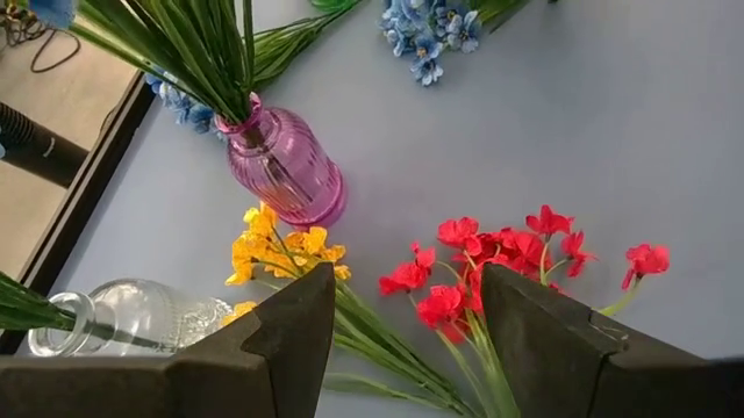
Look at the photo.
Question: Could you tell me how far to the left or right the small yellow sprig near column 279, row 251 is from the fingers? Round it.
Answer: left by 8 centimeters

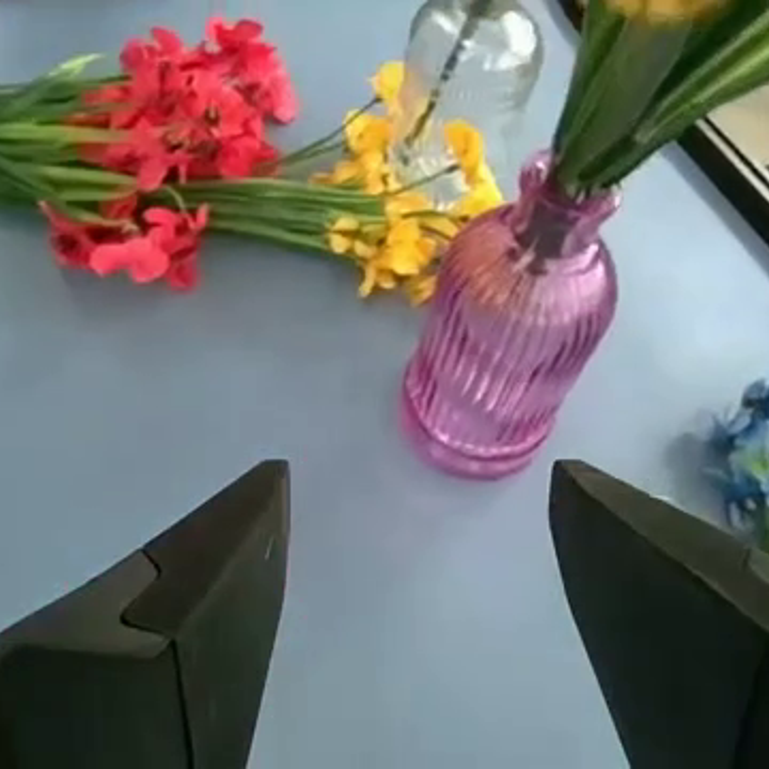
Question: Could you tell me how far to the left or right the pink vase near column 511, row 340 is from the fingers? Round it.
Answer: right by 3 centimeters

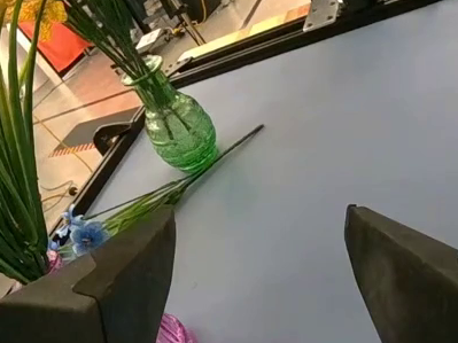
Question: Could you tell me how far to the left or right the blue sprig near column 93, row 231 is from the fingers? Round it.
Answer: left by 14 centimeters

